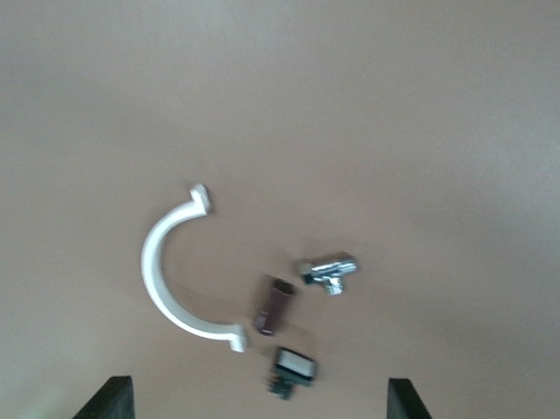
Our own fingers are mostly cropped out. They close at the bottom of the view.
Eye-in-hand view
Operator: Could you estimate how far the curved metal bracket at (198, 207) is from the camera?
Robot: 0.461 m
Operator: My fingers vs the metal fitting at (326, 270): how far apart, left to right?
Robot: Right 0.053 m
Operator: Forward distance along the gripper's axis, fingertips to the metal fitting at (326, 270)?
Robot: 0.308 m
Operator: Looking at the gripper, is the curved metal bracket at (198, 207) off to its left or its right?
Robot: Left
